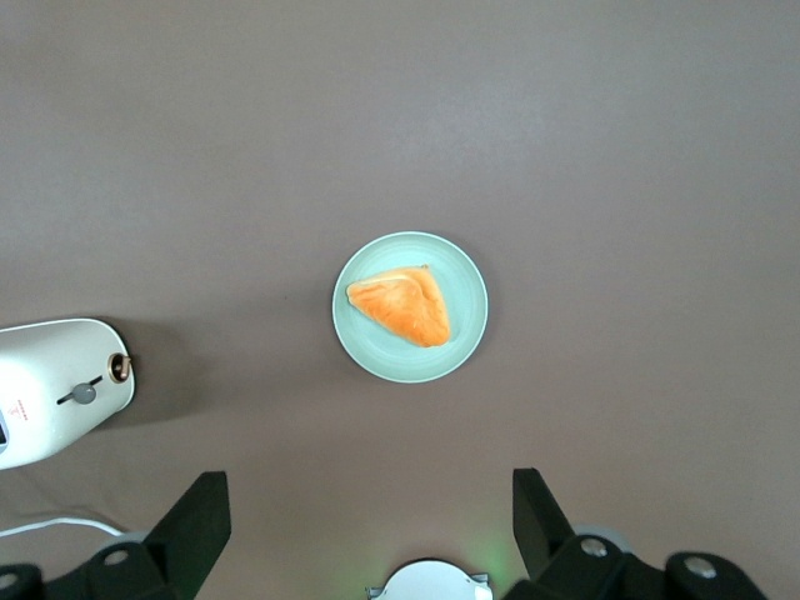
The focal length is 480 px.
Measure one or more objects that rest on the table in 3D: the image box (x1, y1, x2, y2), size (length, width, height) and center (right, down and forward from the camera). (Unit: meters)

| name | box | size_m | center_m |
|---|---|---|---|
| light green plate | [332, 231, 489, 382] | [0.196, 0.195, 0.018] | [0.014, 0.011, 0.633] |

